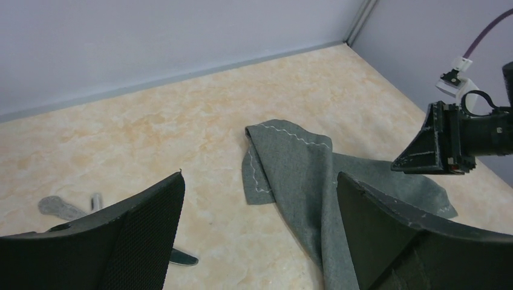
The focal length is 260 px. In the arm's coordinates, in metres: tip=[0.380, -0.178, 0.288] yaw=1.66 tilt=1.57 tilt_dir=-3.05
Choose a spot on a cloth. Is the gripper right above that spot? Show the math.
Cloth: pixel (293, 165)
Going straight down, the gripper lands at: (219, 284)
Offset right in the image ≈ 0.112 m
Offset up in the image ≈ 0.202 m
Image right, in the arm's axes = (cos(yaw), sin(yaw)) = (cos(1.66), sin(1.66)) = (-0.089, 0.996)
Image up, in the arm's axes = (-sin(yaw), cos(yaw)) = (-0.996, -0.089)
Move = offset right · image right + offset up · image up = 0.112 · (-0.089, 0.996) + 0.202 · (-0.996, -0.089) = (-0.211, 0.094) m
Goal = tip + move = (0.380, -0.178) + (-0.211, 0.094) = (0.169, -0.084) m
Distance to move = √((-0.211)² + 0.094²) = 0.231 m
Lined up (within 0.02 m)? 0.231 ≥ 0.02, so no
